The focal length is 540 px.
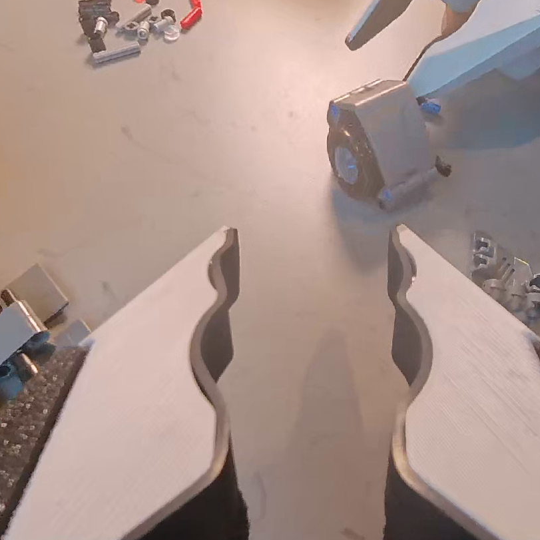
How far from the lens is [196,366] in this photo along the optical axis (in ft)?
0.30

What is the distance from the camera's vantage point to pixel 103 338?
99mm

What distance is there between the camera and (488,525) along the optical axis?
0.204ft

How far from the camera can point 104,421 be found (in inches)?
3.21

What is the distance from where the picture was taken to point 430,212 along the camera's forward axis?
0.22 m

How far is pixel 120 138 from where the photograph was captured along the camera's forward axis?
0.26 metres

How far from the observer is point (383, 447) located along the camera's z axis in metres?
0.17
